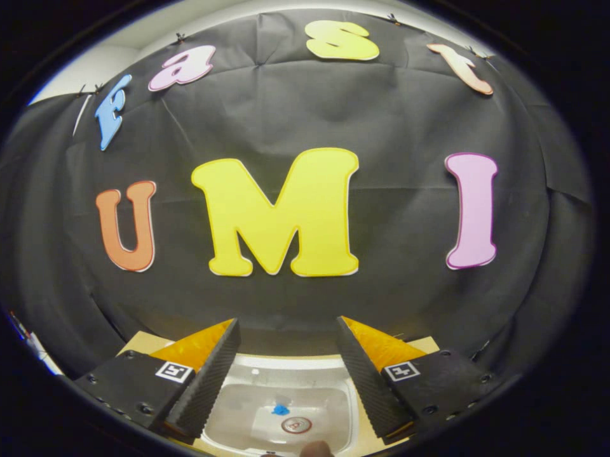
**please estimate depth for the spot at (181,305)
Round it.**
around 45 cm

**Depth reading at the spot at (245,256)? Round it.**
around 42 cm

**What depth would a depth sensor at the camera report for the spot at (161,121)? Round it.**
around 36 cm

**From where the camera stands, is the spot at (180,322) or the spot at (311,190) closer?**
the spot at (311,190)

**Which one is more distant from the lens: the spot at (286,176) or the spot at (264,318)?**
the spot at (264,318)

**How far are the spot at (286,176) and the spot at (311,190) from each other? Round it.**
around 6 cm

